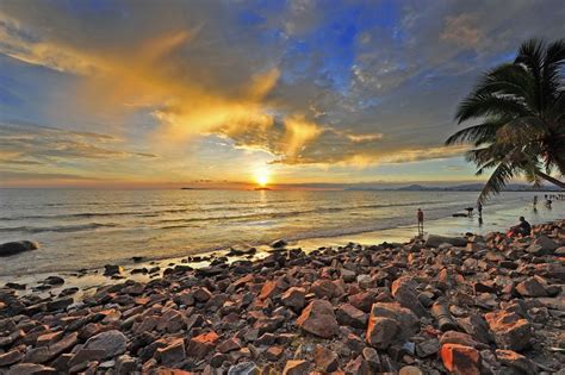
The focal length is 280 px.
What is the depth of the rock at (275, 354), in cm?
332.4
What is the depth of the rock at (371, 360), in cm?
289.5
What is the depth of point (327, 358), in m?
2.97
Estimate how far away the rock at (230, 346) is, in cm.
356.8
